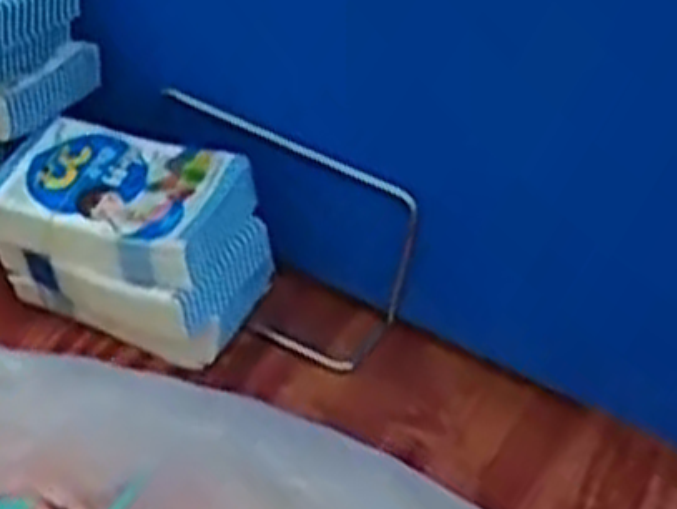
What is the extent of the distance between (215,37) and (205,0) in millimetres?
19

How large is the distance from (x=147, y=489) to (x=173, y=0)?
11.62 inches

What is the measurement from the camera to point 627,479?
23.27 inches

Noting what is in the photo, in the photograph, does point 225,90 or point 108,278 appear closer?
point 108,278

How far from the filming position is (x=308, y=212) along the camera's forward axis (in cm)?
65.0

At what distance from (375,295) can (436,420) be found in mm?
78

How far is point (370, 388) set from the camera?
2.033 feet

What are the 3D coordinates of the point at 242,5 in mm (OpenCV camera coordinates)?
(-47, -122, 650)

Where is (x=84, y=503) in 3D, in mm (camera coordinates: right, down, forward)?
(-98, 95, 505)

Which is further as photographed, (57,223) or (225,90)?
(225,90)

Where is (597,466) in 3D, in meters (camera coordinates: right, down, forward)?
(0.115, 0.094, 0.590)

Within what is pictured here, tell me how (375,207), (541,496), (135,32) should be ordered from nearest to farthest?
(541,496) → (375,207) → (135,32)

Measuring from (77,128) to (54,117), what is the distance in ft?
0.042

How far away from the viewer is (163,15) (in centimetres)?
70.6

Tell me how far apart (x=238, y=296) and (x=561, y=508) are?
17.6 centimetres

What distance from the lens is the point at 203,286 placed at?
592mm

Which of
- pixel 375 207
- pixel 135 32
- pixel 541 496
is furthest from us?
pixel 135 32

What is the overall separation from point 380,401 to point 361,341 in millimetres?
36

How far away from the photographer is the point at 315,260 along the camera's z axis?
66.3 centimetres

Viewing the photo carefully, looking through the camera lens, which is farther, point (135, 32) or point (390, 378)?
point (135, 32)

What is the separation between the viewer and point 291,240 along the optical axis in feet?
2.173

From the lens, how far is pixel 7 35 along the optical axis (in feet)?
2.001

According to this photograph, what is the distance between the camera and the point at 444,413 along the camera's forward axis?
0.610 metres
